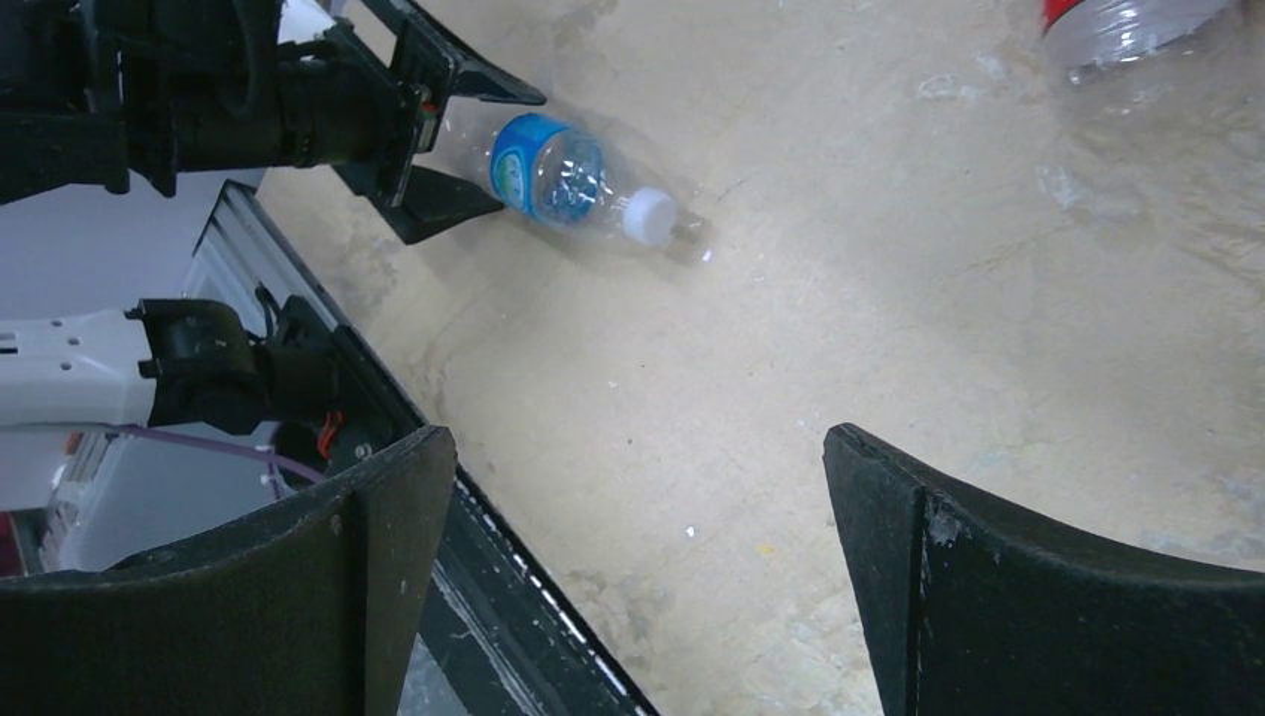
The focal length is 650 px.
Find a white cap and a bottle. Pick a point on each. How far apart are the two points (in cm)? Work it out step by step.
White cap: pixel (652, 208), depth ≈ 39.1 cm
Bottle: pixel (537, 163), depth ≈ 39.6 cm
Offset in the image plane ≈ 7.6 cm
Depth offset = 39.6 - 39.1 = 0.5 cm
Distance = sqrt(offset in the image plane^2 + depth offset^2) = sqrt(7.6^2 + 0.5^2) = 7.6 cm
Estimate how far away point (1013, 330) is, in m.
0.304
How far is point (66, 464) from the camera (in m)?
0.864
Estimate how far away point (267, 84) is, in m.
0.310
